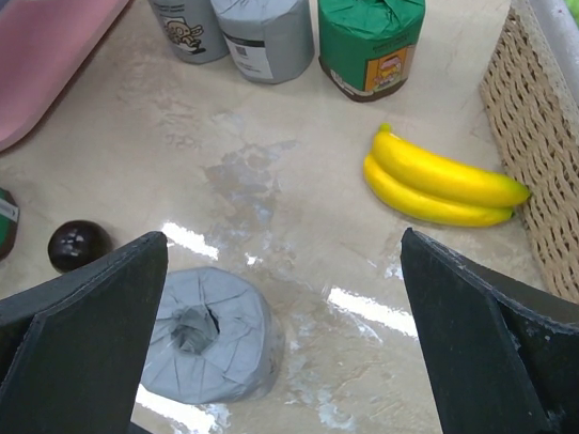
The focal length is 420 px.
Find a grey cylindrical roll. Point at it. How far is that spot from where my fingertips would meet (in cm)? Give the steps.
Where the fingertips would meet: pixel (282, 240), depth: about 14.9 cm
Grey cylindrical roll: pixel (260, 0), depth: about 45.5 cm
Ahead = object depth - fingertip depth = 45.5 - 14.9 = 30.6 cm
Right of the fingertips: about -2.7 cm
Down from the fingertips: about -22.3 cm
Straight-line distance = sqrt(ahead^2 + right^2 + down^2) = sqrt(30.6^2 + (-2.7)^2 + (-22.3)^2) = 38.0 cm
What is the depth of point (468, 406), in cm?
9.4
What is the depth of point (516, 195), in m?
0.390
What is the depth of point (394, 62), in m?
0.460
